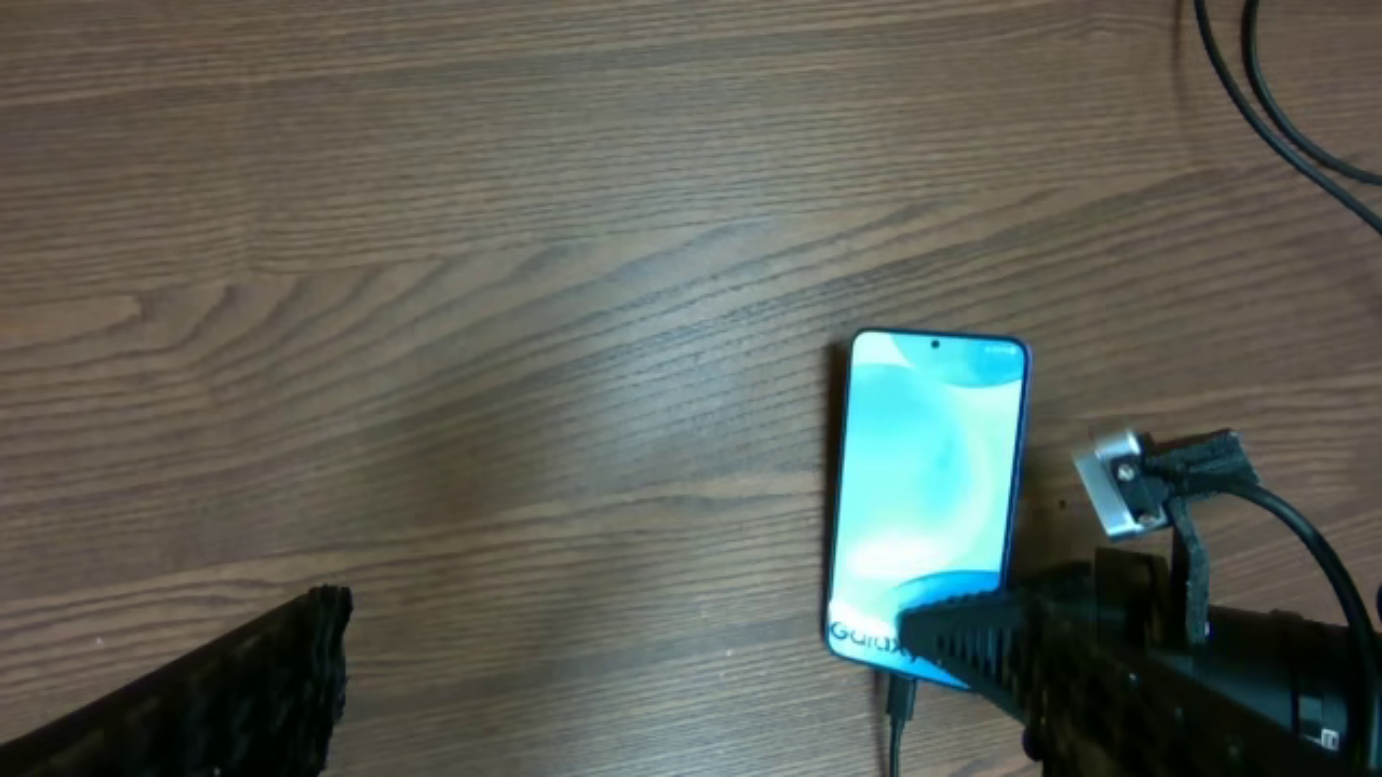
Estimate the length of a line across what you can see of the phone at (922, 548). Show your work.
Actual size: about 16.0 cm
Edge pixels: (911, 676), (942, 332)
Size in the image = sqrt((942 - 911)^2 + (676 - 332)^2) = 345 px
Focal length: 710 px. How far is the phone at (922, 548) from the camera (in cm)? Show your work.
Distance from the camera = focal length * actual size / size in the image = 710 * 16.0 / 345 = 32.9 cm
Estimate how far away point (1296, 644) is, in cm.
24.4
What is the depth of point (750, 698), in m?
0.335
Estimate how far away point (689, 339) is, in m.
0.336
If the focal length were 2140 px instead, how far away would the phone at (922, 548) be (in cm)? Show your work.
Distance from the camera = focal length * actual size / size in the image = 2140 * 16.0 / 345 = 99.2 cm
